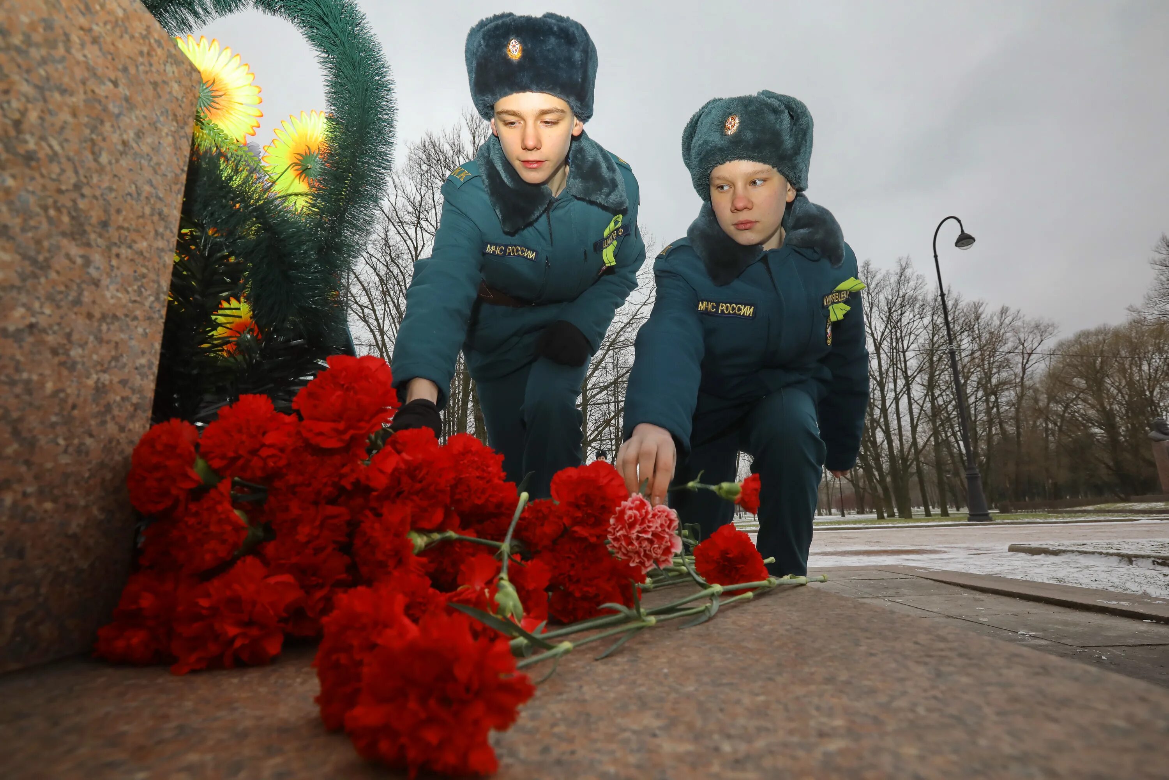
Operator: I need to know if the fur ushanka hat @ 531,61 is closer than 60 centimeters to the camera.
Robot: No.
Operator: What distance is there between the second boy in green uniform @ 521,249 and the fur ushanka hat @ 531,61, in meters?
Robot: 0.349 meters.
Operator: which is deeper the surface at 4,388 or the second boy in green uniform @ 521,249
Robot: The second boy in green uniform @ 521,249.
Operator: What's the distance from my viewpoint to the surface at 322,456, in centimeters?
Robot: 72.2 centimeters.
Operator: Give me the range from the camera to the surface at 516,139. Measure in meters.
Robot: 1.388 meters.
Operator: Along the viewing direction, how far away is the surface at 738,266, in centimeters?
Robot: 139.9 centimeters.
